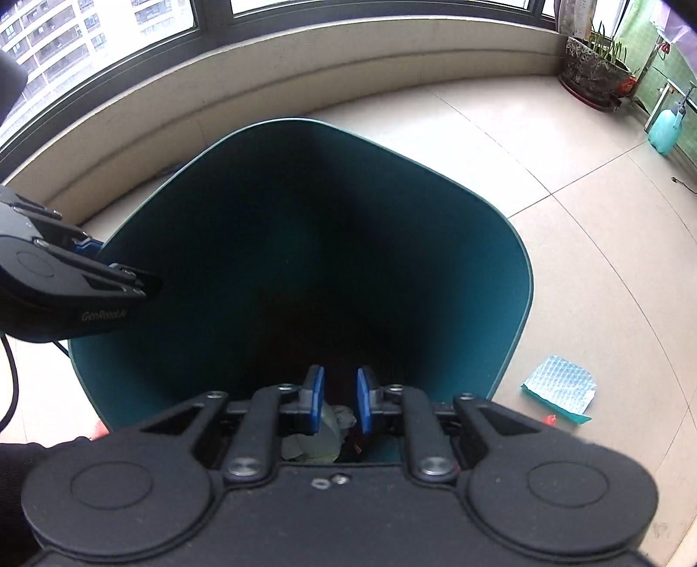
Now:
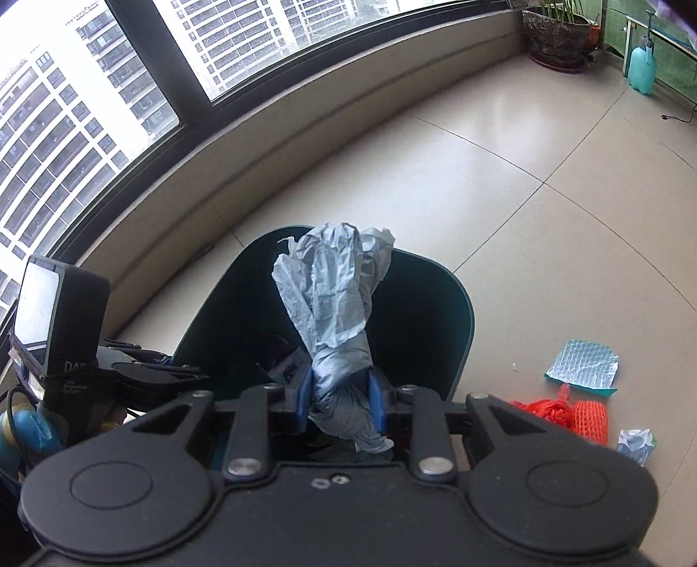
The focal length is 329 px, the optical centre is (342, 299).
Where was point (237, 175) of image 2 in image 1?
[235, 95]
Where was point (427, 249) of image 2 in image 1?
hidden
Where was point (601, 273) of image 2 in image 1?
[591, 298]
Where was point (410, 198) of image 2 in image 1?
hidden
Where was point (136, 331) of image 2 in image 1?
hidden
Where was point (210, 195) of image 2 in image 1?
[199, 109]
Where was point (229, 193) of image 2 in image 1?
[220, 112]
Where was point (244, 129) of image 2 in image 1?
[258, 49]
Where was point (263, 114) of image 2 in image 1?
[284, 40]
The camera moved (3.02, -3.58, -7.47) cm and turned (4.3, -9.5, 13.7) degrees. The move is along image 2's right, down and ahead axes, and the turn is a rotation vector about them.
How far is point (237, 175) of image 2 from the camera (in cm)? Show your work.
Same point in image 1: (235, 95)
Lens distortion: too large to triangulate
Depth by eye ≈ 68.4 cm
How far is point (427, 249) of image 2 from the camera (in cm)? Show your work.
Same point in image 1: hidden, so can't triangulate
Depth by eye ≈ 57.1 cm
